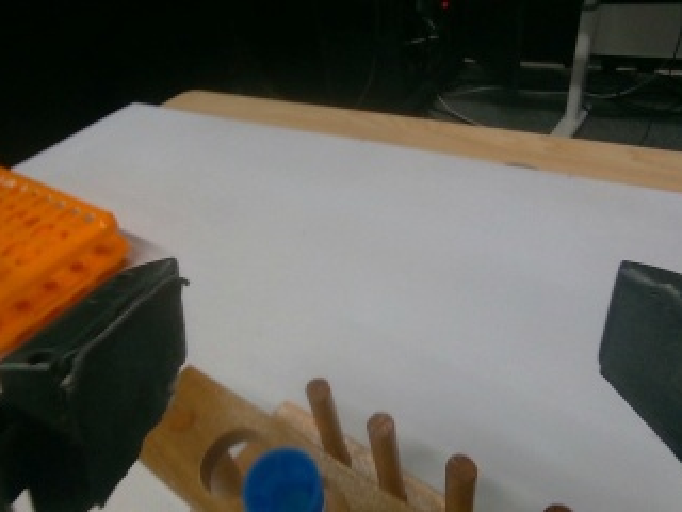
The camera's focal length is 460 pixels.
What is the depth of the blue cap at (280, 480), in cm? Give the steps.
Real size ≈ 1.6 cm
Edge pixels: (246, 480), (320, 480)
Apparent size = 320 - 246 = 74 px
Depth = focal length * real size / apparent size = 460 * 1.6 / 74 = 9.9 cm
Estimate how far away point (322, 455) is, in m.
0.142
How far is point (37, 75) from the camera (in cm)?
107.0
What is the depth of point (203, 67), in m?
1.547
